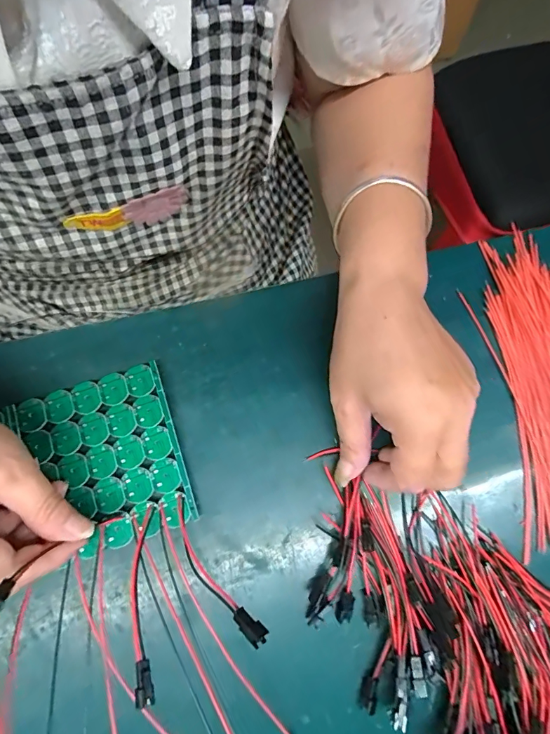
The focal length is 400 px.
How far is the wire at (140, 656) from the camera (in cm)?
21.7
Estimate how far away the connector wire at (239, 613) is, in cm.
21.7
